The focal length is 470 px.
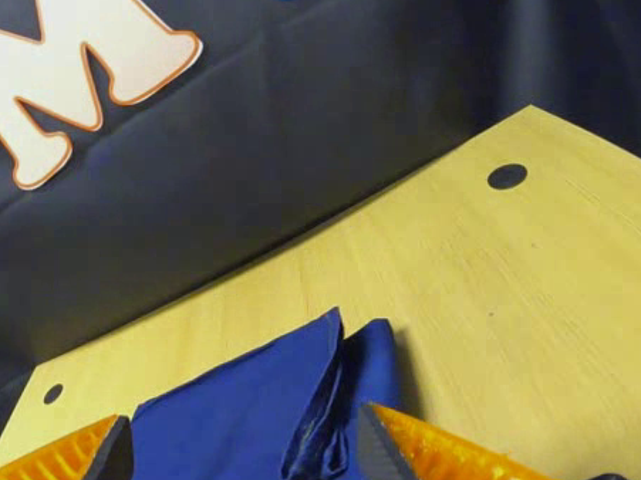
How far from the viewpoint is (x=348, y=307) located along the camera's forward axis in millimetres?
519

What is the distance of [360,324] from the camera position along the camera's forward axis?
0.488 metres

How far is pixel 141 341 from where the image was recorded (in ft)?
2.204

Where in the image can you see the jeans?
(250, 440)

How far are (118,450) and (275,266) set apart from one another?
55.3 cm

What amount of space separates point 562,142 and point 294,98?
374mm

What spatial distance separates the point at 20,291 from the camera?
0.644 meters

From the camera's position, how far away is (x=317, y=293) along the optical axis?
1.868 feet

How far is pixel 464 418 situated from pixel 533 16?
2.142 ft

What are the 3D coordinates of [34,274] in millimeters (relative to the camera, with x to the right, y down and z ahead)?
(-461, 69, 634)

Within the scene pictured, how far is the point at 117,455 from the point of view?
0.374 ft

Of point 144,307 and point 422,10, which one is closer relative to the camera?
point 422,10

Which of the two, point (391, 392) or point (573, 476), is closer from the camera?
point (573, 476)

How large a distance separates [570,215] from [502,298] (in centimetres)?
13.8

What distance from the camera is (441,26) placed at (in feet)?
1.892

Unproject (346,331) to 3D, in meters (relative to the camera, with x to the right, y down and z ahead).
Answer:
(0.030, 0.113, 0.490)

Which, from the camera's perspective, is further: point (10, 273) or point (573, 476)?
point (10, 273)

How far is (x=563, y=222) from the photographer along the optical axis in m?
0.440
